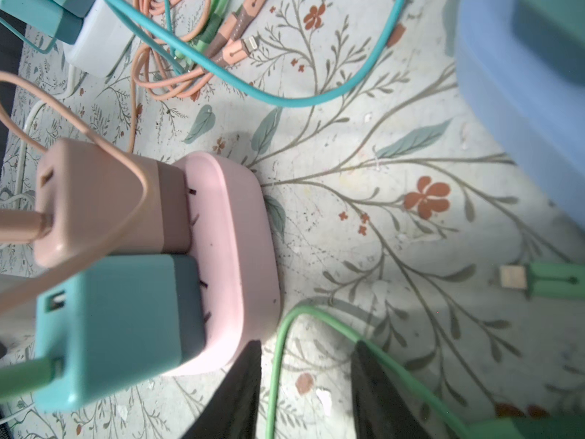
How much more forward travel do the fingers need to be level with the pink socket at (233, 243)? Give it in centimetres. 2.7 centimetres
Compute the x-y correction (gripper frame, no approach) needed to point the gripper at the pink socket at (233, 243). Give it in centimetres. 2.9 centimetres left, 3.0 centimetres up
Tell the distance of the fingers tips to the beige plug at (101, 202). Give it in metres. 0.090 metres
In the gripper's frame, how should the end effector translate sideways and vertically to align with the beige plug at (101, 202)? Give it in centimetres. 7.1 centimetres left, 5.1 centimetres up
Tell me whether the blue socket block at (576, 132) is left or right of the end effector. Right
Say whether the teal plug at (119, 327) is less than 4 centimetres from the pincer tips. No
